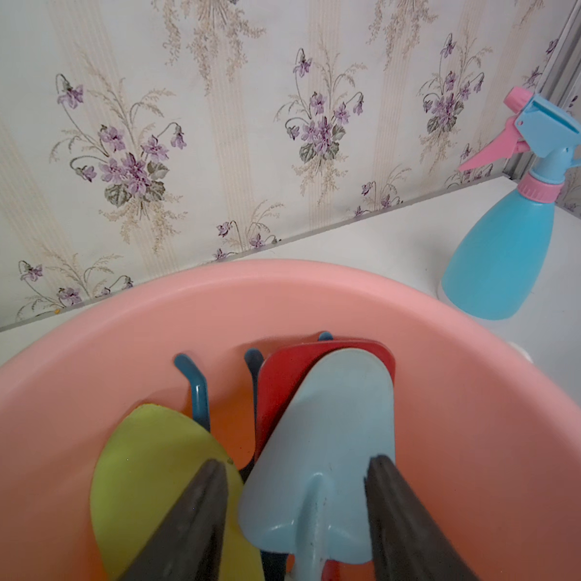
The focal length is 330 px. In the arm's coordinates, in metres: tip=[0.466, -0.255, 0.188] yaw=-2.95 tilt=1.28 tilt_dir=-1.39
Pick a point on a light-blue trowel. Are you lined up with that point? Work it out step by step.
Light-blue trowel: at (302, 501)
Spot straight below the gripper: (296, 527)
Offset right in the image ≈ 0.003 m
Offset up in the image ≈ 0.007 m
Image right, in the arm's axes = (cos(yaw), sin(yaw)) = (cos(-2.95), sin(-2.95)) = (-0.982, -0.190)
Image up, in the arm's axes = (-sin(yaw), cos(yaw)) = (0.190, -0.982)
Move = offset right × image right + offset up × image up = 0.003 × (-0.982, -0.190) + 0.007 × (0.190, -0.982) = (-0.002, -0.007) m
Target = tip + move = (0.466, -0.255) + (-0.002, -0.007) = (0.464, -0.262) m
Length of the move = √((-0.002)² + (-0.007)²) = 0.007 m
Lined up (within 0.02 m)? 0.007 < 0.02, so yes
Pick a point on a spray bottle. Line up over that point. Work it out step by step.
Spray bottle: at (496, 263)
Spot straight below the gripper: (296, 527)
Offset right in the image ≈ 0.192 m
Offset up in the image ≈ 0.206 m
Image right, in the arm's axes = (cos(yaw), sin(yaw)) = (cos(-2.95), sin(-2.95)) = (-0.982, -0.190)
Image up, in the arm's axes = (-sin(yaw), cos(yaw)) = (0.190, -0.982)
Move = offset right × image right + offset up × image up = 0.192 × (-0.982, -0.190) + 0.206 × (0.190, -0.982) = (-0.149, -0.239) m
Target = tip + move = (0.466, -0.255) + (-0.149, -0.239) = (0.317, -0.494) m
Length of the move = √((-0.149)² + (-0.239)²) = 0.282 m
Lined up already (within 0.02 m)? 0.282 ≥ 0.02, so no
